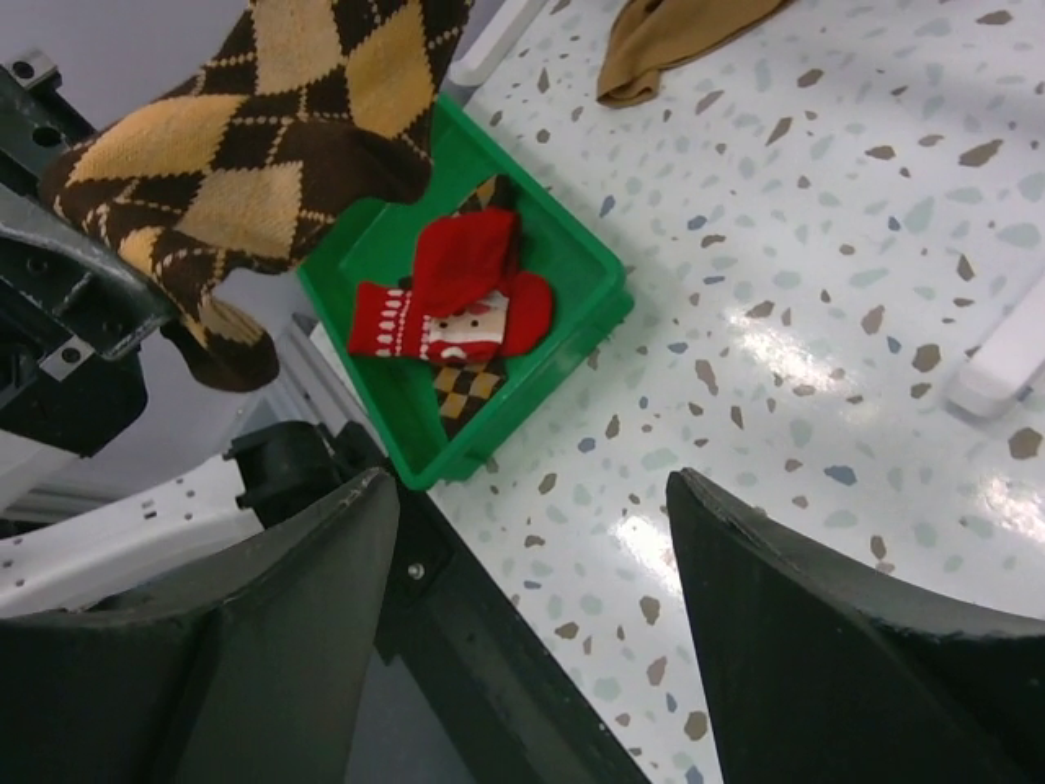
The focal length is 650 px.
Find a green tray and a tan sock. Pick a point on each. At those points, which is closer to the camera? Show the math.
Green tray: at (371, 240), depth ≈ 73.3 cm
Tan sock: at (658, 33), depth ≈ 55.6 cm
Compare the depths: 55.6 < 73.3
Answer: tan sock
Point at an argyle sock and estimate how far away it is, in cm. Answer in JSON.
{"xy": [231, 175], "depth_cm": 20.0}
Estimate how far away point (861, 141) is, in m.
0.45
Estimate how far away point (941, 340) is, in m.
0.39
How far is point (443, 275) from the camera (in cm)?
57.2
